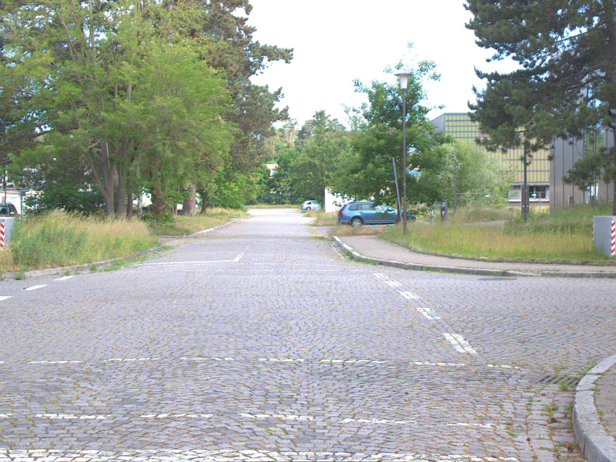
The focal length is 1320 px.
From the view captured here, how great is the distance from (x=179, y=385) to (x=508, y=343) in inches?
177

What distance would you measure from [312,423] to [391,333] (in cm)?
549

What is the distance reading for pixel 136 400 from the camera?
9902 millimetres

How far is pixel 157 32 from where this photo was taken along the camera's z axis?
60547mm

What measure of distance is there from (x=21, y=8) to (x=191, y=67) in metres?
8.14

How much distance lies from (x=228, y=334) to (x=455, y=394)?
4.30 m

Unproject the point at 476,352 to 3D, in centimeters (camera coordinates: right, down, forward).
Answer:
(169, 121, 1330)

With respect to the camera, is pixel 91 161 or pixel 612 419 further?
pixel 91 161

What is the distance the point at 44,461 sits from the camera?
309 inches

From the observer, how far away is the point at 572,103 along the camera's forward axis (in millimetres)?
42288

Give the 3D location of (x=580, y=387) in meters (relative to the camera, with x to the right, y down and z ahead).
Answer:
(2.30, 1.32, 11.17)

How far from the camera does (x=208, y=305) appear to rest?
18123 millimetres

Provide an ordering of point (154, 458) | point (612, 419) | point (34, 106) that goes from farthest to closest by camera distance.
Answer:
1. point (34, 106)
2. point (612, 419)
3. point (154, 458)

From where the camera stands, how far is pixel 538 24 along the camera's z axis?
4159 cm

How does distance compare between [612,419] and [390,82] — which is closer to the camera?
[612,419]

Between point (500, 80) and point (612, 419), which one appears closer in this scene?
point (612, 419)

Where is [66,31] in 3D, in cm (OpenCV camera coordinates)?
(-1058, -867, 5768)

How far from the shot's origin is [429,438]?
872 centimetres

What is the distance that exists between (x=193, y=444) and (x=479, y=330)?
23.7 feet

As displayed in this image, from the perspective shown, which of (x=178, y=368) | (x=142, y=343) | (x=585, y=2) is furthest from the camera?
(x=585, y=2)

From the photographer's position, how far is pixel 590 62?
5002cm

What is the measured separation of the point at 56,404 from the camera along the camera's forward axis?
32.3 feet

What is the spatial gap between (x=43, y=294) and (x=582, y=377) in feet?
36.7
